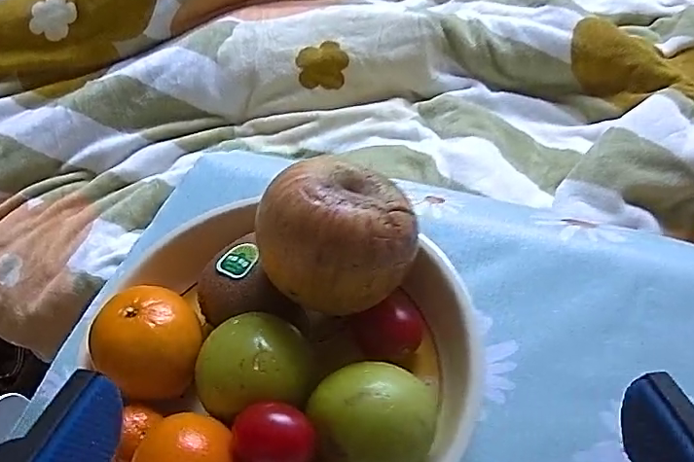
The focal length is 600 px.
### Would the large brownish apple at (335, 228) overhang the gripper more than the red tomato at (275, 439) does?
yes

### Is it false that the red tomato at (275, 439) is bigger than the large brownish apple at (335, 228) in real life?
yes

